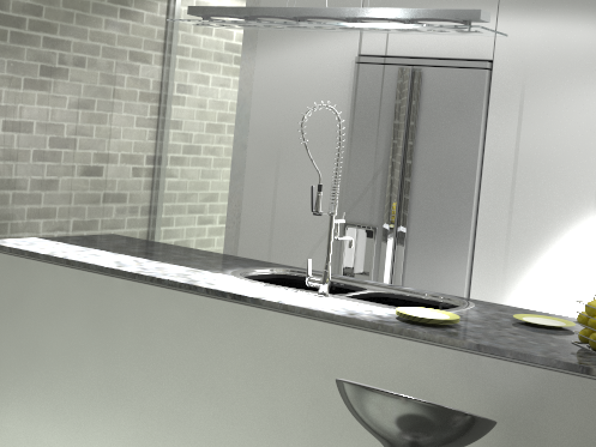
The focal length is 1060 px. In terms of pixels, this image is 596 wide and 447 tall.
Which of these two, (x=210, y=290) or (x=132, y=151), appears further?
(x=132, y=151)

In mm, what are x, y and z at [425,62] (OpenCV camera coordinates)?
(653, -832, 5537)

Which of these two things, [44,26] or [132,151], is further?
[132,151]

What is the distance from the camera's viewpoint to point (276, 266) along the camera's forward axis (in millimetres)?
4788

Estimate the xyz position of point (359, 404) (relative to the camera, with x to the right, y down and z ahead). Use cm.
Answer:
(16, 49, 297)

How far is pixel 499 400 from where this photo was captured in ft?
11.2

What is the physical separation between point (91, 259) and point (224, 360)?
2.68ft

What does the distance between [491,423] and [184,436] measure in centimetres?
147

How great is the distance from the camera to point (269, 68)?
608 centimetres

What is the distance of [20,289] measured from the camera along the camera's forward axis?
4513 mm

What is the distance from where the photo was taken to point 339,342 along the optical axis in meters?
3.71

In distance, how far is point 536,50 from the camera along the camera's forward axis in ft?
17.3

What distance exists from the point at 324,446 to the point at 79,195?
3.47 m

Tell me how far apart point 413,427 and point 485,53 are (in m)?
2.94

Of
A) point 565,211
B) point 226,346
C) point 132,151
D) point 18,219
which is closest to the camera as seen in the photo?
point 226,346

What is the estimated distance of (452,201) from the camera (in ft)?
18.0

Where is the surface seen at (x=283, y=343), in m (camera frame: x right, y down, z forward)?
(-0.05, 0.42, 3.83)

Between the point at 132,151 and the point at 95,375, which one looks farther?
the point at 132,151

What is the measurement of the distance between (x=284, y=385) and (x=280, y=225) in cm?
231

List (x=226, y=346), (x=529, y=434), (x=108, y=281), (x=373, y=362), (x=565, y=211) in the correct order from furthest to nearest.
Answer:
(x=565, y=211) → (x=108, y=281) → (x=226, y=346) → (x=373, y=362) → (x=529, y=434)

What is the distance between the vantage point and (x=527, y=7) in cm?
530

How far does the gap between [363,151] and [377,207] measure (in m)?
0.31

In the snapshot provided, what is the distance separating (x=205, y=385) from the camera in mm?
4014
